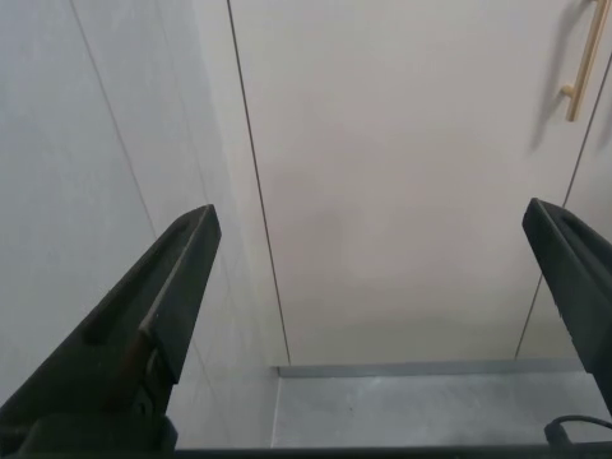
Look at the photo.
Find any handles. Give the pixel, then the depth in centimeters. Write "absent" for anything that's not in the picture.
<588, 58>, 39.8cm
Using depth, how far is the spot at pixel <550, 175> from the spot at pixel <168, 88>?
44.4cm.
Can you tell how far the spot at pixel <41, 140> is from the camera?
19.7cm.
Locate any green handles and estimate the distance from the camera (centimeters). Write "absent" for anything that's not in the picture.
absent
